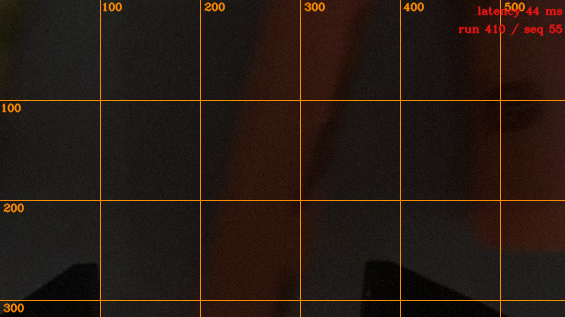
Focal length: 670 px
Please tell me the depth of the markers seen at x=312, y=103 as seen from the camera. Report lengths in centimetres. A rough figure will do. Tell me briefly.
Roughly 12 cm.
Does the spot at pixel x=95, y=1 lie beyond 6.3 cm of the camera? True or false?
True.
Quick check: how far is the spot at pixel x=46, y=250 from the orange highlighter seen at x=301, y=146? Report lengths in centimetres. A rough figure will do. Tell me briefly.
I get 6 cm.
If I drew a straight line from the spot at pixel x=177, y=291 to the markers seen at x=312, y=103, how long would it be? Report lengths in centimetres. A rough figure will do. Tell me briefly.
roughly 5 cm
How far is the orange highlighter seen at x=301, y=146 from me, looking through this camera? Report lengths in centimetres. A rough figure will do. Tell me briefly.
Estimated at 12 cm.
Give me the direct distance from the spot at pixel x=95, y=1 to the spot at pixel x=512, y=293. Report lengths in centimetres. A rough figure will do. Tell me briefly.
Just about 11 cm.
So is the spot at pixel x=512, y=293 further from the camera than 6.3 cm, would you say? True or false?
True.
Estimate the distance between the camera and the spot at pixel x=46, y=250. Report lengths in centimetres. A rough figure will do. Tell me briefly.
13 cm or so.
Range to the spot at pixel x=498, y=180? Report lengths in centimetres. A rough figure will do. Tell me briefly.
I'd say 12 cm.
